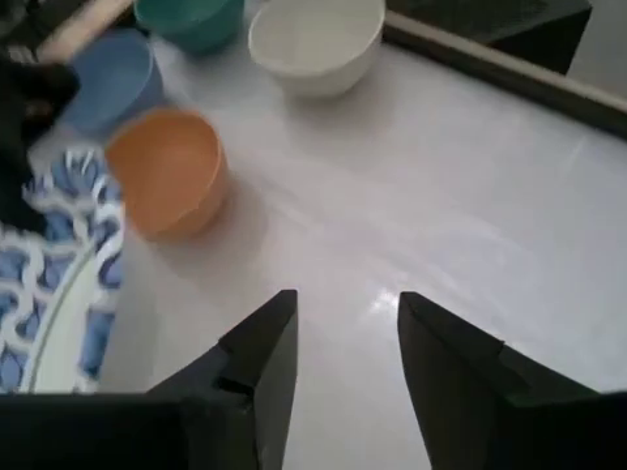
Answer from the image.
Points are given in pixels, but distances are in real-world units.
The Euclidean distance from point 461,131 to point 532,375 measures 0.397 m.
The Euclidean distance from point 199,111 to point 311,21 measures 0.177 m.
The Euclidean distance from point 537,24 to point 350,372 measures 0.798 m.
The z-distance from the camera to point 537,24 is 0.813 m.
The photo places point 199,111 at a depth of 0.541 m.
